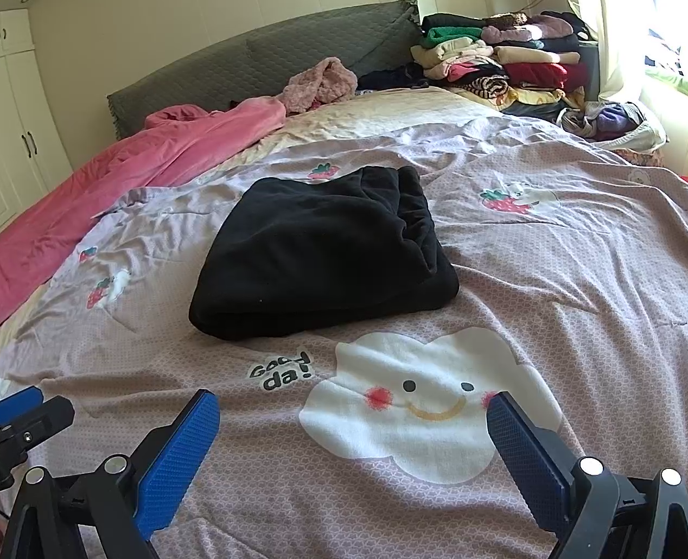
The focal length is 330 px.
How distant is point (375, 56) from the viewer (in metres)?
1.683

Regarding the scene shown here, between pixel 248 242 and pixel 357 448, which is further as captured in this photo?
pixel 248 242

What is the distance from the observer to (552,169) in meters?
0.390

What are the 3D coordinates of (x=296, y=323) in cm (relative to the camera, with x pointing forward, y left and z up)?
(23.5, 3.4, -3.1)

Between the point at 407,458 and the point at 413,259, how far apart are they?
11.9 cm

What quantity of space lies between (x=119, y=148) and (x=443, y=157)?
116.3 cm

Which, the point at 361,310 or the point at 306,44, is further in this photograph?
the point at 306,44

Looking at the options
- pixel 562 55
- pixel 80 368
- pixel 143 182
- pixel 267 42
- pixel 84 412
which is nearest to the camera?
pixel 84 412

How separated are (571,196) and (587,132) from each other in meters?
1.204

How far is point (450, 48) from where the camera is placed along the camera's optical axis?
1340 millimetres

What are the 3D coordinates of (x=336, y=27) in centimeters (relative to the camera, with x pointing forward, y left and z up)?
(161.8, 5.7, 155.3)

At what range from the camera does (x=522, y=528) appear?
0.349ft

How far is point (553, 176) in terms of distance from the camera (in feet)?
1.212

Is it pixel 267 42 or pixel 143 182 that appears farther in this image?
pixel 267 42

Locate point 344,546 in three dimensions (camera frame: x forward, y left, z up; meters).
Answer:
(0.123, 0.001, -0.128)

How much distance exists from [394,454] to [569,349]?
12.7 cm

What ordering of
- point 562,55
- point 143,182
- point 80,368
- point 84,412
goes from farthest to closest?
point 562,55 > point 143,182 > point 80,368 > point 84,412

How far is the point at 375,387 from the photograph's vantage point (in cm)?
18.9

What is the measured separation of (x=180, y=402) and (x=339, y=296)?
5.42 inches

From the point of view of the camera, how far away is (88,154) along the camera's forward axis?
2.010m

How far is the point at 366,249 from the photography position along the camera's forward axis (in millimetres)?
220

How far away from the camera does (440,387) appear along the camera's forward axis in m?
0.180

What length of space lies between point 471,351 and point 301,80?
5.877 ft
